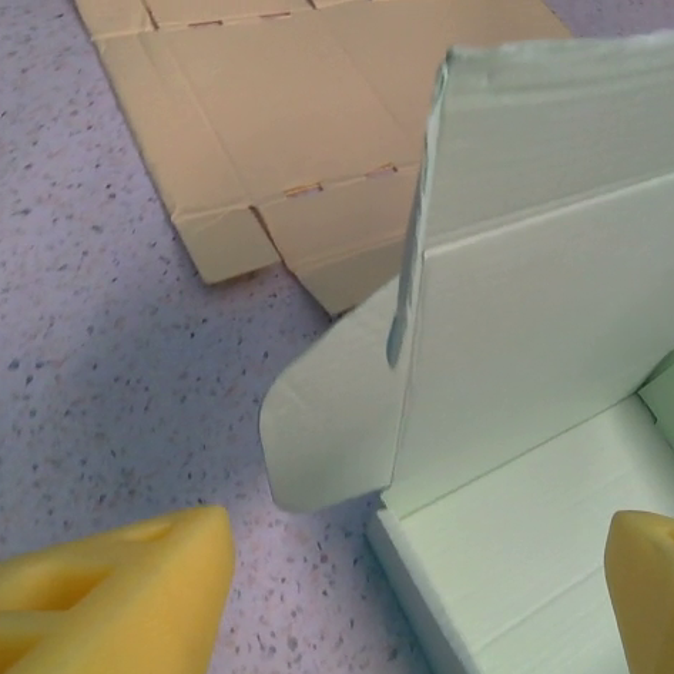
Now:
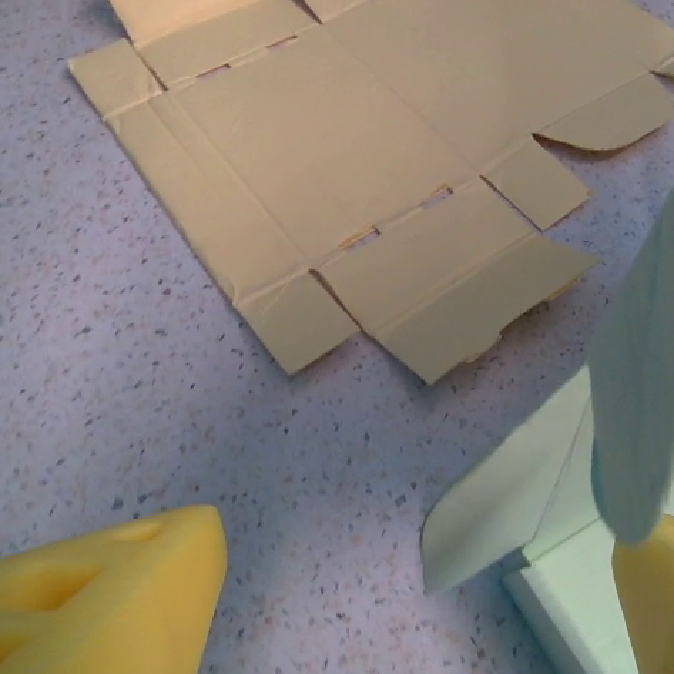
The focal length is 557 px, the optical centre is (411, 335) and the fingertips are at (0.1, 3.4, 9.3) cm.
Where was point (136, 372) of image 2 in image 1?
[63, 257]
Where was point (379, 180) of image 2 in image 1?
[333, 147]
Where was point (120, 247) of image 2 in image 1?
[78, 149]
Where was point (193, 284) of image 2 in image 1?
[138, 195]
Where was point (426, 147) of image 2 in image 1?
[383, 130]
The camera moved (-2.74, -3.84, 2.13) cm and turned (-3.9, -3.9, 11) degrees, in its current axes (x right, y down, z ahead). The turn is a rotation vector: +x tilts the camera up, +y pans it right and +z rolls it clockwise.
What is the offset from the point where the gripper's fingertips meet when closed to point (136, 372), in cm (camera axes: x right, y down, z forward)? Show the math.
Same point in image 1: (63, 257)
Lens distortion: small
With the camera's turn undone = (63, 257) rotated by (3.9, 3.9, -11) degrees = (99, 285)
Shift in y = 285 − 372 = -87 px
Pixels from centre = 285 − 335 = -50 px
Depth = (focal length × move down − pixels from centre × move ahead) / shift = (557 × (-3.84) − (-50) × 2.13) / (-87) = (-2138.88 − (-106.5)) / (-87) = -2032.38 / (-87) = 23.4 cm
Right of the camera = (x − centre x) × depth / focal length = (136 − 411) × 23.4 / 557 = -11.6 cm
Down from the camera = (y − centre y) × depth / focal length = (372 − 335) × 23.4 / 557 = 1.6 cm
Offset = (right, down, depth) − fingertips = (-11.6, 1.6, 23.4) − (0.1, 3.4, 9.3) = (-11.7, -1.8, 14.1) cm
If I closed now, would that point be between the fingertips? no
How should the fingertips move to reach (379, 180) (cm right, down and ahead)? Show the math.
Same point in image 1: (333, 147)
Lens distortion: small
With the camera's turn undone = (333, 147) rotated by (3.9, 3.9, -11) degrees = (331, 121)
Shift in y = 121 − 180 = -59 px
Pixels from centre = 121 − 335 = -214 px
Depth = (focal length × move down − pixels from centre × move ahead) / shift = (557 × (-3.84) − (-214) × 2.13) / (-59) = (-2138.88 − (-455.82)) / (-59) = -1683.06 / (-59) = 28.5 cm
Right of the camera = (x − centre x) × depth / focal length = (379 − 411) × 28.5 / 557 = -1.6 cm
Down from the camera = (y − centre y) × depth / focal length = (180 − 335) × 28.5 / 557 = -7.9 cm
Offset = (right, down, depth) − fingertips = (-1.6, -7.9, 28.5) − (0.1, 3.4, 9.3) = (-1.7, -11.3, 19.2) cm
If I closed now, would that point be between the fingertips? no
